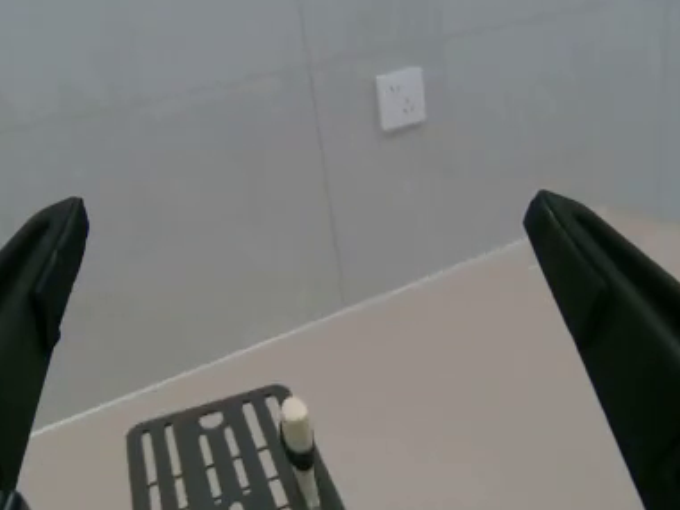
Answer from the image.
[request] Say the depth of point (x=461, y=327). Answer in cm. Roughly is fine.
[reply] 78 cm
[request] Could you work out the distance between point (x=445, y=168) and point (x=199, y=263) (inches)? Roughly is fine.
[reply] 15 in
